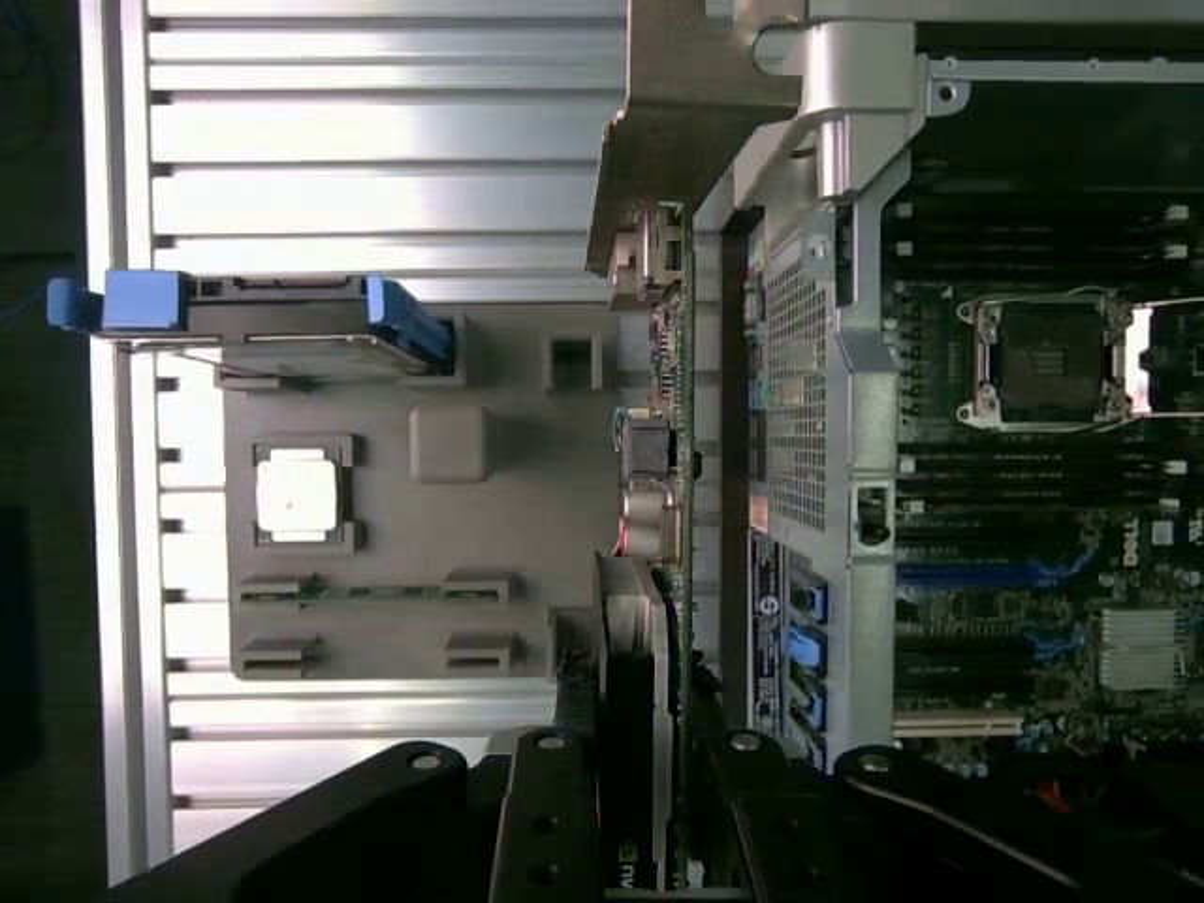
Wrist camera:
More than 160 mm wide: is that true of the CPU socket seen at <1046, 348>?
no
